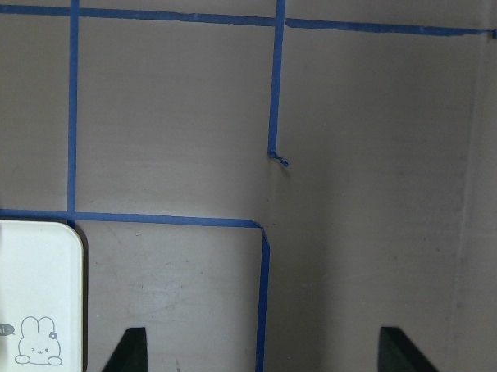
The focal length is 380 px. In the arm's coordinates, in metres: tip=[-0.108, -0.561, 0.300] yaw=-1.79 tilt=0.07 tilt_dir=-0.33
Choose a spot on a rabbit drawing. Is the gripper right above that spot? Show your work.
Rabbit drawing: at (38, 346)
Where the gripper would land: (246, 235)
Gap right in the image ≈ -0.264 m
Gap up in the image ≈ -0.137 m
Image right, in the arm's axes = (cos(yaw), sin(yaw)) = (cos(-1.79), sin(-1.79)) = (-0.217, -0.976)
Image up, in the arm's axes = (-sin(yaw), cos(yaw)) = (0.976, -0.217)
Move = gap right × image right + gap up × image up = -0.264 × (-0.217, -0.976) + (-0.137) × (0.976, -0.217) = (-0.076, 0.287) m
Target = tip + move = (-0.108, -0.561) + (-0.076, 0.287) = (-0.184, -0.274) m
Length of the move = √((-0.076)² + 0.287²) = 0.297 m
Lined up (within 0.02 m)? 0.297 ≥ 0.02, so no
